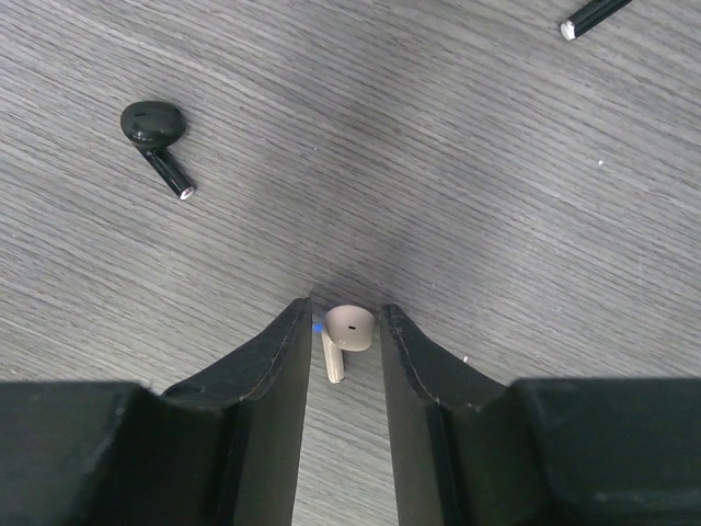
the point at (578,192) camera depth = 13.4cm
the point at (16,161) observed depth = 14.9cm
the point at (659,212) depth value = 13.3cm
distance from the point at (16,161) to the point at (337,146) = 11.3cm
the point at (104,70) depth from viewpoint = 13.8cm
